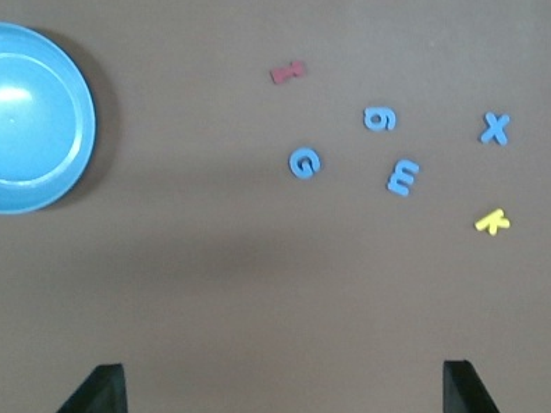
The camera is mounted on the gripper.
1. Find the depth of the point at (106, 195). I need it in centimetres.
61 cm
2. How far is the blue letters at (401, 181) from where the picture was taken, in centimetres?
57 cm
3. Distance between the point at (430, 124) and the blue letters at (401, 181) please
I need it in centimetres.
7 cm
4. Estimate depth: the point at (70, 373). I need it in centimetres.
65 cm
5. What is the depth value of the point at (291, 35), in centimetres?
56 cm
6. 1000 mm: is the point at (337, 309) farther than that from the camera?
no
